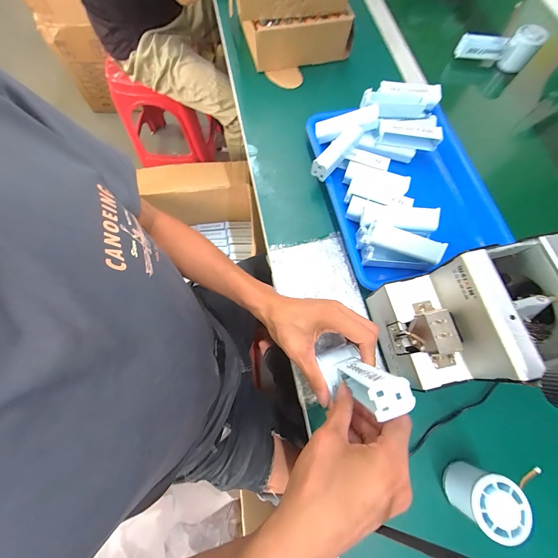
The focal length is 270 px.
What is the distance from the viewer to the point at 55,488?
0.15 metres

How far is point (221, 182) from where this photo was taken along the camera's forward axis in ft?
2.74

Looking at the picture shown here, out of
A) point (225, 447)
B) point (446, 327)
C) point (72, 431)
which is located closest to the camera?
point (72, 431)

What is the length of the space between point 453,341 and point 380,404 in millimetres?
125

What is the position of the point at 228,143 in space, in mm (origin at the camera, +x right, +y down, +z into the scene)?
(-183, -497, 975)

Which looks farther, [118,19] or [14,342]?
[118,19]

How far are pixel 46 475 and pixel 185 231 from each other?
307mm

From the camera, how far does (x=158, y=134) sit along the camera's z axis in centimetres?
143.8

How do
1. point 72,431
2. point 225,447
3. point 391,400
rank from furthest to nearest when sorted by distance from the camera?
1. point 225,447
2. point 391,400
3. point 72,431

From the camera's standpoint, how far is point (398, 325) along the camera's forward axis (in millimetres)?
308

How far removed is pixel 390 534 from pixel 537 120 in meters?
1.25

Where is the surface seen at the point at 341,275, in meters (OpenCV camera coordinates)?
(0.095, -0.005, 0.405)

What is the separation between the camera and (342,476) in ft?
0.64

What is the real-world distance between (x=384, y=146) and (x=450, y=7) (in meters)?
0.54

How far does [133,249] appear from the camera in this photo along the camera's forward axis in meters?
0.24

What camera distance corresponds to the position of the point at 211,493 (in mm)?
727

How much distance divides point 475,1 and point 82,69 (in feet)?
4.96

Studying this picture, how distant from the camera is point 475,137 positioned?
39.44 inches

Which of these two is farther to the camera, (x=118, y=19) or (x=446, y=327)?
(x=118, y=19)

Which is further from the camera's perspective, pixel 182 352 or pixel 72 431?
pixel 182 352

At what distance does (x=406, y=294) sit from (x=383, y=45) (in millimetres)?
603

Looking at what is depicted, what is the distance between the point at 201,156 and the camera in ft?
3.89

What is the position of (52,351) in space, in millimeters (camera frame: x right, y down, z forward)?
(-133, 43, 157)
